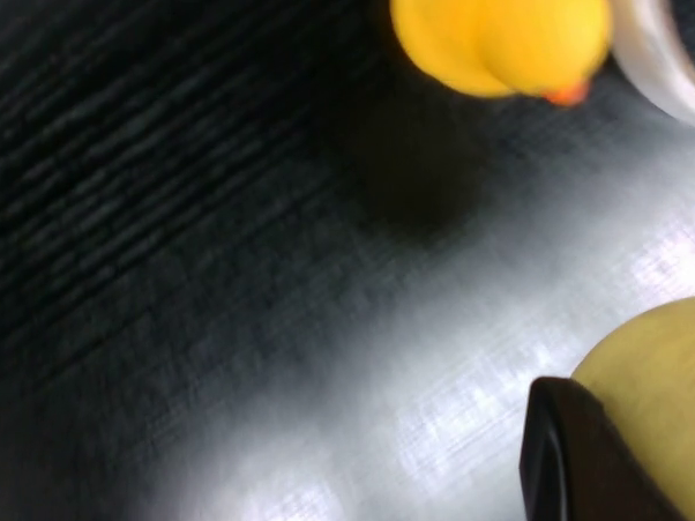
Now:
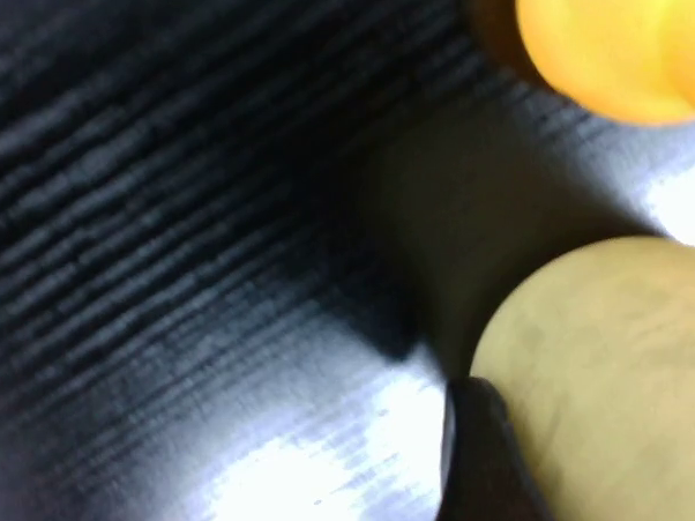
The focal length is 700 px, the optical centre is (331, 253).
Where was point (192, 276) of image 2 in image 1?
[198, 205]
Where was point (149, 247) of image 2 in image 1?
[170, 184]
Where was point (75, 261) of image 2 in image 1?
[123, 193]
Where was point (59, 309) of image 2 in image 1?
[111, 223]
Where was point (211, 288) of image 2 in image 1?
[212, 213]
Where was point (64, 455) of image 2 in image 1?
[114, 326]
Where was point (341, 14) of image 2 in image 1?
[291, 26]
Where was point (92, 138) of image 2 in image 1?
[133, 108]
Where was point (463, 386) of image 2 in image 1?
on the gripper
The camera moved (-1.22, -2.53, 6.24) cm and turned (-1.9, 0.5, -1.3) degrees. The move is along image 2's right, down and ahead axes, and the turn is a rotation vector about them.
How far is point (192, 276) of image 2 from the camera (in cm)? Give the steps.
Same point in image 1: (198, 205)
Lens distortion: small
Without the rotation = (198, 205) rotated by (1.9, -0.5, 1.3) degrees = (193, 178)
Parallax in y = 178 - 276 = -98 px
Pixels from centre = 178 - 253 = -75 px
Depth = (focal length · move down - pixels from centre · move ahead) / parallax = (700 · (-2.53) - (-75) · 6.24) / (-98) = (-1771 - (-468)) / (-98) = -1303 / (-98) = 13.3 cm
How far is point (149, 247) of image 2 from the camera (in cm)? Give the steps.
Same point in image 1: (170, 184)
Lens distortion: small
Without the rotation = (170, 184) rotated by (1.9, -0.5, 1.3) degrees = (165, 157)
Parallax in y = 157 - 247 = -90 px
Pixels from centre = 157 - 253 = -96 px
Depth = (focal length · move down - pixels from centre · move ahead) / parallax = (700 · (-2.53) - (-96) · 6.24) / (-90) = (-1771 - (-599.04)) / (-90) = -1171.96 / (-90) = 13.0 cm
